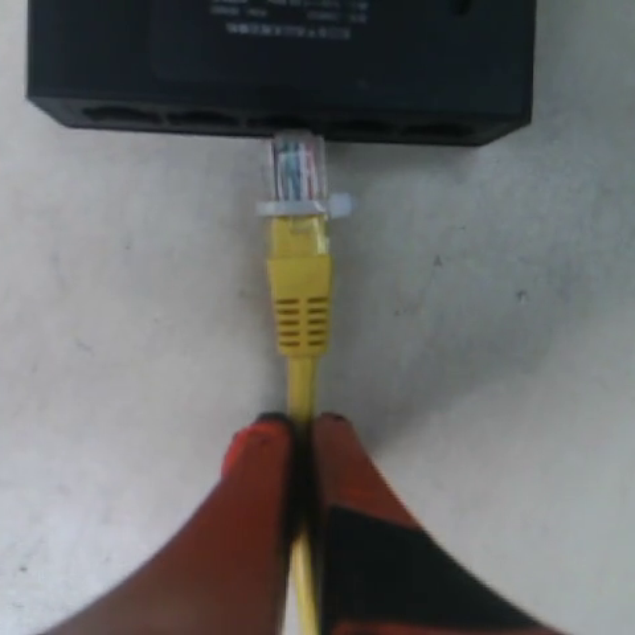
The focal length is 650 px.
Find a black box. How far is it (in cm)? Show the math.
Pixel: (401, 72)
Edges: (28, 72), (532, 72)
Size in pixels = 532 - 28 = 504 px
Real size: about 7.7 cm
Distance from the camera = focal length * real size / size in pixels = 650 * 7.7 / 504 = 9.9 cm
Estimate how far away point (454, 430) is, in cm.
13.3
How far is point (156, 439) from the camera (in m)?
0.13
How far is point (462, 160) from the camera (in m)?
0.13
